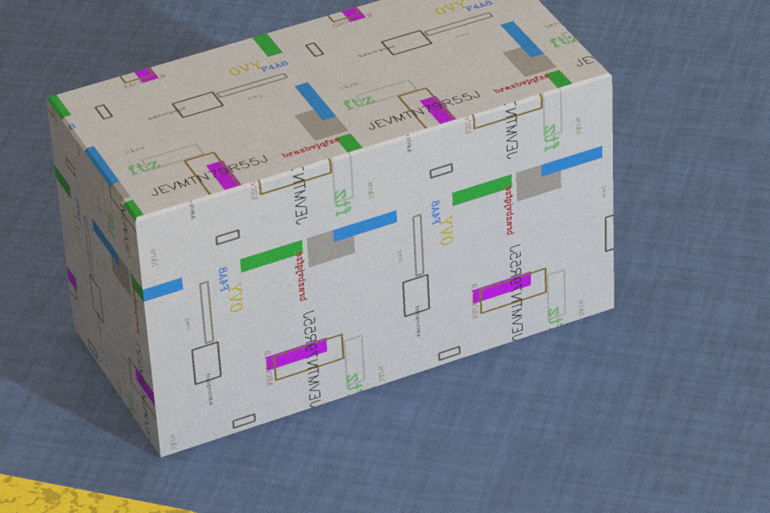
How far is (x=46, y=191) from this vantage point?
3.367 ft

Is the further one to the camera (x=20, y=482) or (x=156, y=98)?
(x=156, y=98)

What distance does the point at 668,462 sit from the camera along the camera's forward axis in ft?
3.009

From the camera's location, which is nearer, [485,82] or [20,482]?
[20,482]

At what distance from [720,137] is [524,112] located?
0.131 meters

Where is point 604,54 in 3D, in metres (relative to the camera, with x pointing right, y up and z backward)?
(0.066, 0.061, -1.071)

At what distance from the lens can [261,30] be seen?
109.0 cm

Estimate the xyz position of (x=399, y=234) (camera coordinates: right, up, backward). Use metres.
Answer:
(0.004, 0.006, -0.921)

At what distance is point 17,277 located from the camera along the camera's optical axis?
3.260ft

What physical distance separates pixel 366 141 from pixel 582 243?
3.11 inches

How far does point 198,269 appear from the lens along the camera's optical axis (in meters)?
0.898

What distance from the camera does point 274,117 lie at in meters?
0.914

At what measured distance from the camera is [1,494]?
2.815 ft

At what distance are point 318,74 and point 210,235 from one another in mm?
61

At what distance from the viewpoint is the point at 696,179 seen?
3.336ft

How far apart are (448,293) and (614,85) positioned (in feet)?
0.465

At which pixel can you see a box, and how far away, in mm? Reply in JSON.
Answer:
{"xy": [333, 208], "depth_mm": 907}
